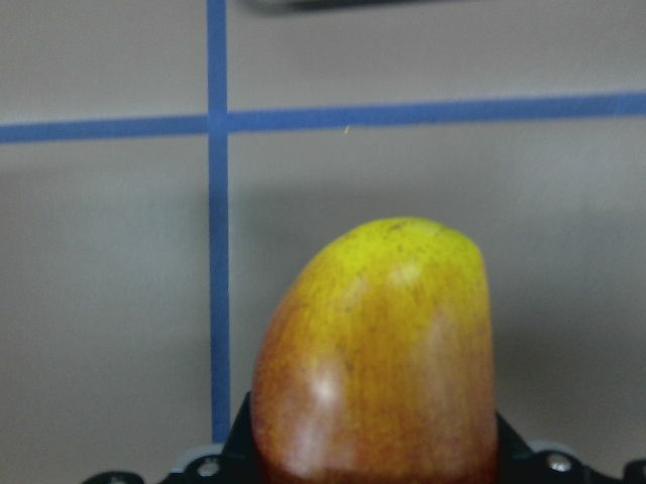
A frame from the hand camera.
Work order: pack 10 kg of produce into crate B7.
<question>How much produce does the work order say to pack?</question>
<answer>10 kg</answer>
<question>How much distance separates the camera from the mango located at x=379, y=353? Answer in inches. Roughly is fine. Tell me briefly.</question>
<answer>It's about 5in away.</answer>
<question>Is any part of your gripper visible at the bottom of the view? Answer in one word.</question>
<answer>Yes</answer>
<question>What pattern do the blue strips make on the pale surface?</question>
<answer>Crossing straight lines</answer>
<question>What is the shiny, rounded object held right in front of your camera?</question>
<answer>It looks like a mango.</answer>
